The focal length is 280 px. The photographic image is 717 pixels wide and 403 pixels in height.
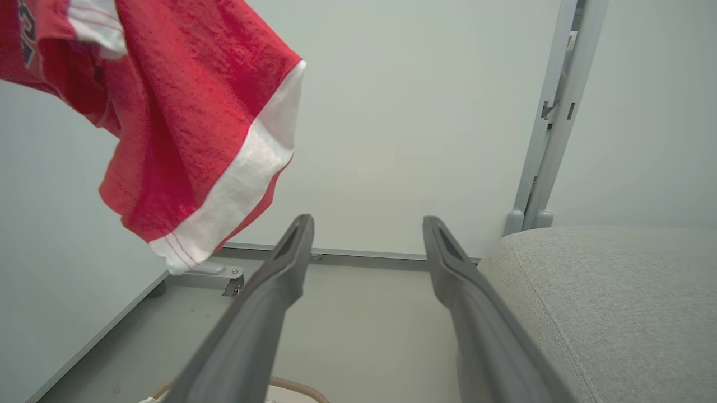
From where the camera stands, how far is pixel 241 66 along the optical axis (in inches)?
7.18

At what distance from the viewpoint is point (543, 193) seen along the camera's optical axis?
25.87 inches

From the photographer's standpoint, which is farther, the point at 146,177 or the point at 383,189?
the point at 383,189

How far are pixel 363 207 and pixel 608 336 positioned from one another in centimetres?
55.6

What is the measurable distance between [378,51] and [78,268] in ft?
2.503

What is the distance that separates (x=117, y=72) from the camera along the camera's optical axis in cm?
14.0

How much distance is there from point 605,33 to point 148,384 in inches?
45.94

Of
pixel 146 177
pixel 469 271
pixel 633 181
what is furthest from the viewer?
pixel 633 181

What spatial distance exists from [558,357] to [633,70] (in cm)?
59.9

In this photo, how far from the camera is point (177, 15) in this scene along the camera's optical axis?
157 mm

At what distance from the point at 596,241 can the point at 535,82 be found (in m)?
0.360

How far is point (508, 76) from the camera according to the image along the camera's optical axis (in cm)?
56.2

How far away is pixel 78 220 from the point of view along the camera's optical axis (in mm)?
526

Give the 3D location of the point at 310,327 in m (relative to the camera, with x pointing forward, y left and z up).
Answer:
(0.677, 0.119, -0.312)

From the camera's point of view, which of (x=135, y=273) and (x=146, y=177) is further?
(x=135, y=273)

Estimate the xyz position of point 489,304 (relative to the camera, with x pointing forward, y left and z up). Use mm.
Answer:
(70, -34, -26)

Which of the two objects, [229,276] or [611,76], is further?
[229,276]

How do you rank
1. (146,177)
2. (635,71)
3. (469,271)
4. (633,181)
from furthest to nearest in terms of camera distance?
(633,181) > (635,71) > (146,177) > (469,271)

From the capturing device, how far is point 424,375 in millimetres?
562

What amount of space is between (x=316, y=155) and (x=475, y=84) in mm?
399

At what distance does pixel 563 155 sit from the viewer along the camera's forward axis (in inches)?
24.08

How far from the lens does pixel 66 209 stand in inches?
19.85

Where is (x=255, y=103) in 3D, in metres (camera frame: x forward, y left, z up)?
(0.189, 0.072, 0.068)
